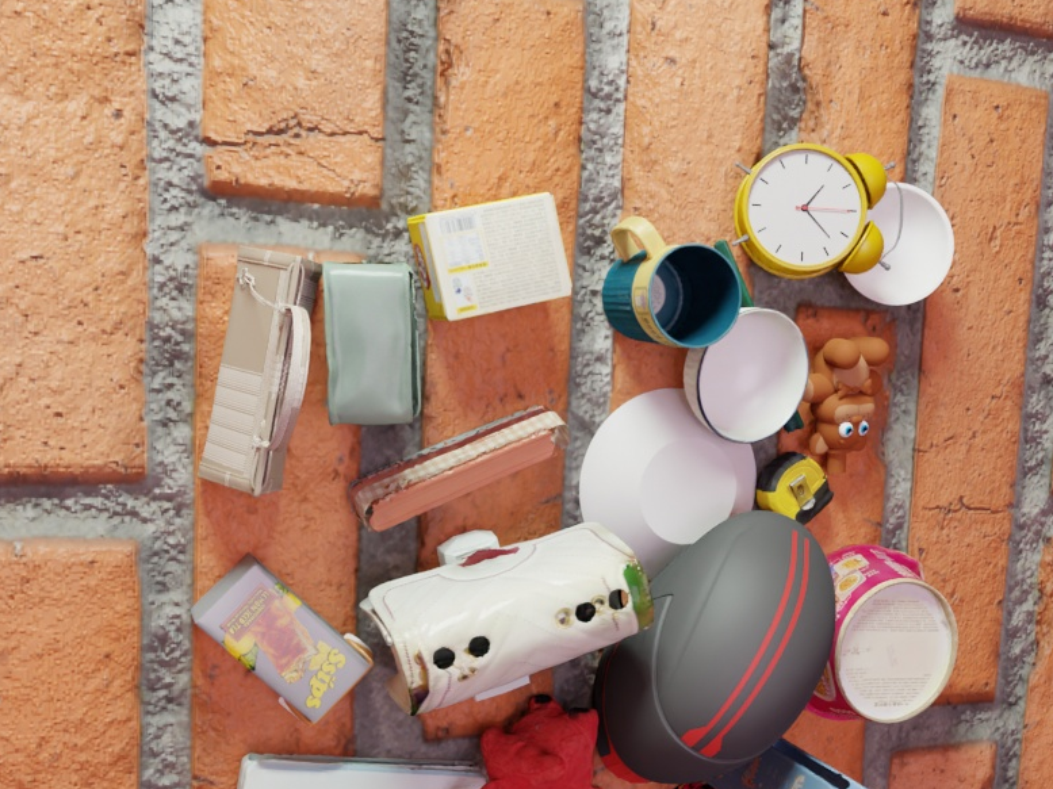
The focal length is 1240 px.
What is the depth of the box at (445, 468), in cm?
101.3
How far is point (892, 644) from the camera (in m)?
1.146
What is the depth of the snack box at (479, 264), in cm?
98.0
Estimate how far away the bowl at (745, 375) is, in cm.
108.2
